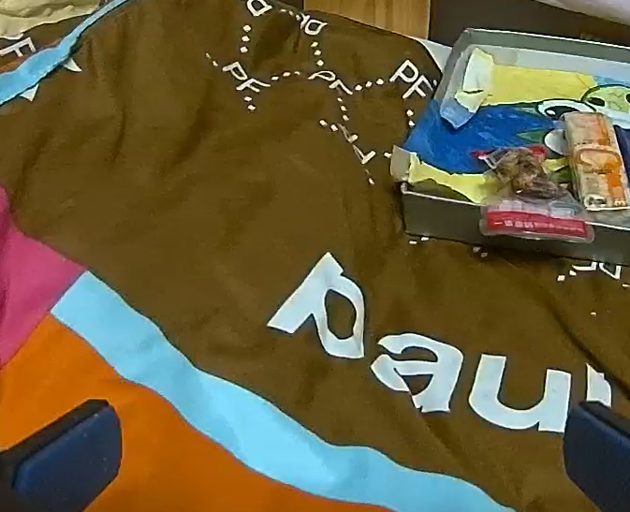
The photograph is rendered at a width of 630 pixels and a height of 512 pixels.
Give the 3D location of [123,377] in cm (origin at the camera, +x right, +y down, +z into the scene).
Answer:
(-7.4, 4.7, 25.6)

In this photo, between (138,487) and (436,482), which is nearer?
(138,487)

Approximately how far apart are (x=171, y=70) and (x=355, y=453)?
25.8cm

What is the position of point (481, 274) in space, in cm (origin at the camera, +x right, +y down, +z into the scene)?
(10.0, 1.1, 40.8)

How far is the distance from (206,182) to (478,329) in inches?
6.51

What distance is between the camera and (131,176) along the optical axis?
0.350 meters

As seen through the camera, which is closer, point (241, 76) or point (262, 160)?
point (262, 160)

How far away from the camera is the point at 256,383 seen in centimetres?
27.5

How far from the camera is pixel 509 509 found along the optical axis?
241mm

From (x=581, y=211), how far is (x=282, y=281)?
199mm

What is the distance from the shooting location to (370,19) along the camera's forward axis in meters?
0.613

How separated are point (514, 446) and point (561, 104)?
36.3cm

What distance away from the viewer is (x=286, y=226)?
0.355m

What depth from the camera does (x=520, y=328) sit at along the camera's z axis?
36.0cm

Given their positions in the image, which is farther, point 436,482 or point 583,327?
point 583,327

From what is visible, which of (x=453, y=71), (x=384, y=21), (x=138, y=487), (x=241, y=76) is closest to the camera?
(x=138, y=487)

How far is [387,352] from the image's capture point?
340mm

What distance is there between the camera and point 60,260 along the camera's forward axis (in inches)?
11.03

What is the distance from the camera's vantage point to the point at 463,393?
310 mm

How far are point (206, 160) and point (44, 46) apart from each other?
4.71 inches

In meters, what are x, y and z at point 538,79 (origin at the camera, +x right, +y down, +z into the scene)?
(0.197, -0.156, 0.576)

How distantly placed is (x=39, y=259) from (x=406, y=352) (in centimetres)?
17.9

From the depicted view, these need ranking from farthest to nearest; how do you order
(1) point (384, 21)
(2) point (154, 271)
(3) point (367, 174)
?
(1) point (384, 21) > (3) point (367, 174) > (2) point (154, 271)
